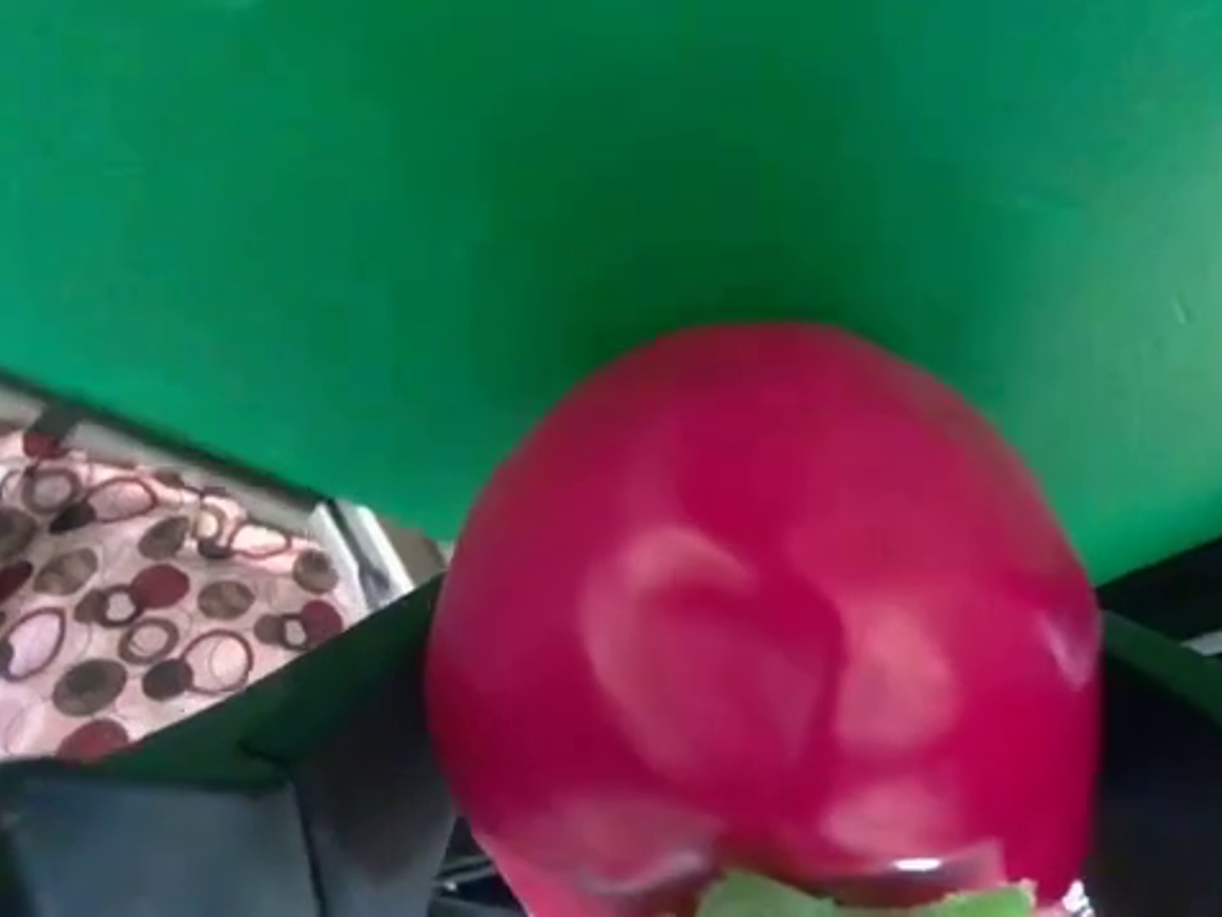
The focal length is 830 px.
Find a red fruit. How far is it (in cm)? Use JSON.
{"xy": [767, 623], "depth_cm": 6.4}
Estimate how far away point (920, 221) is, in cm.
8.3
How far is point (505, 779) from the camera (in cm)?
7.2
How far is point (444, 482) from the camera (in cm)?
12.4
